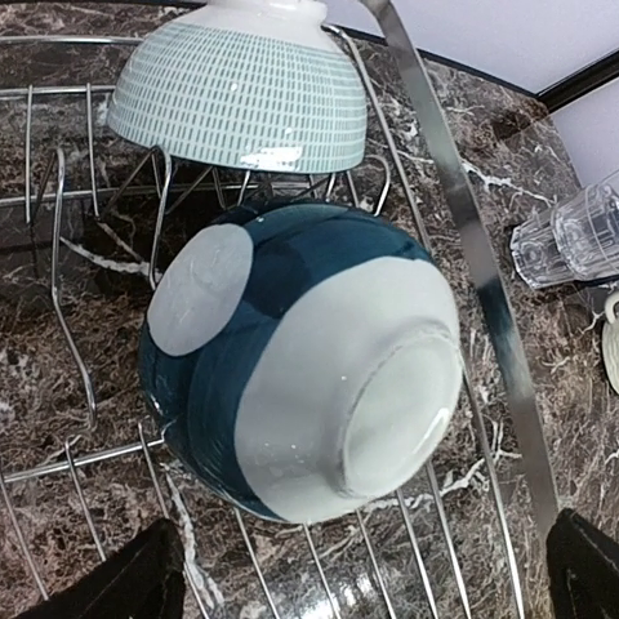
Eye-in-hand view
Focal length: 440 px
Moving left or right — which one takes the gripper toward the green patterned bowl near (243, 84)? Return JSON.
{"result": "left"}
To bring the green patterned bowl near (243, 84) to the rack near (463, 205), should the robot move it toward the left or the right side of the image? Return JSON.
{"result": "right"}
